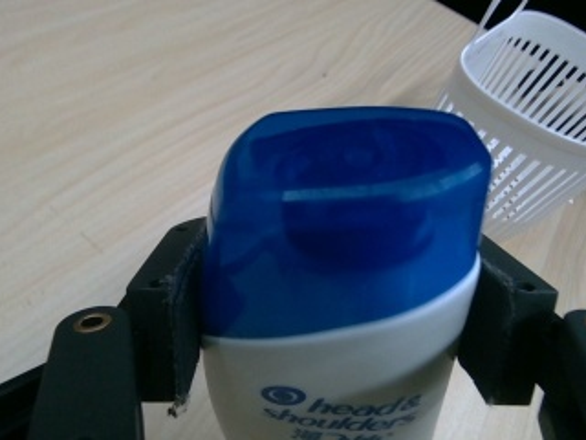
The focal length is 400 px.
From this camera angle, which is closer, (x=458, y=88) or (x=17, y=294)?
(x=17, y=294)

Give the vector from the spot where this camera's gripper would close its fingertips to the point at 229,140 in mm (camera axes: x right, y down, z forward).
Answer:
(-54, -66, 175)

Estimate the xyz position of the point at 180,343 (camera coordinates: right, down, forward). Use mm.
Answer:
(-20, 22, 72)

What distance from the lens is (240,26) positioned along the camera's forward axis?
0.38 metres

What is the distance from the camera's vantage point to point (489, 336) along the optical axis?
77 mm

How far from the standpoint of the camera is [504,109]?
0.20 metres

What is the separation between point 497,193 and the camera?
242 millimetres

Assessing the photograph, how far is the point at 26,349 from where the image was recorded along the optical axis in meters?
0.18

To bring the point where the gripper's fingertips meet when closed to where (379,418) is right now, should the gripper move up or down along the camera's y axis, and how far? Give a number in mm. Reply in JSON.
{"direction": "down", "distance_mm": 32}

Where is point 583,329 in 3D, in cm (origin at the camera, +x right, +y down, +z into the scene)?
(4.6, 1.7, 6.4)

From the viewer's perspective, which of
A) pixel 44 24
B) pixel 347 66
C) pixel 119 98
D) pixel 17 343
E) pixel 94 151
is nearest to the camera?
pixel 17 343

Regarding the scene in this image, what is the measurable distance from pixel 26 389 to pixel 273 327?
0.04 meters

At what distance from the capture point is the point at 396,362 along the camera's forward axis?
72mm

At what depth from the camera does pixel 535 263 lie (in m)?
0.29

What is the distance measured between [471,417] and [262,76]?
29.0 centimetres

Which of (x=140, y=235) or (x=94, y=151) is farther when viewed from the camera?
(x=94, y=151)

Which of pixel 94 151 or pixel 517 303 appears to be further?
pixel 94 151

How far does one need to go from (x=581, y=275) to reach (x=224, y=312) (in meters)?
0.32

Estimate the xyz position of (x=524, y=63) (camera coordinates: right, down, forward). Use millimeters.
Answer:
(178, -121, 307)

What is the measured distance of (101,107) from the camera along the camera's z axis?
0.28 metres

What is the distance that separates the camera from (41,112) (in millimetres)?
262

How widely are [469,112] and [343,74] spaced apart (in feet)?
0.59

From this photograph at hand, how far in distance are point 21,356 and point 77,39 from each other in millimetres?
253

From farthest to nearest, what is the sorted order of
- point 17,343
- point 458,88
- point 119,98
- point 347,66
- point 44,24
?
point 347,66 → point 44,24 → point 119,98 → point 458,88 → point 17,343

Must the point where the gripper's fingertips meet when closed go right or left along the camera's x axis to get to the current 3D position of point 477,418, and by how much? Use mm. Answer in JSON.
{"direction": "right", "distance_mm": 91}

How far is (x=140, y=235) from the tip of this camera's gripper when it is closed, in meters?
0.15
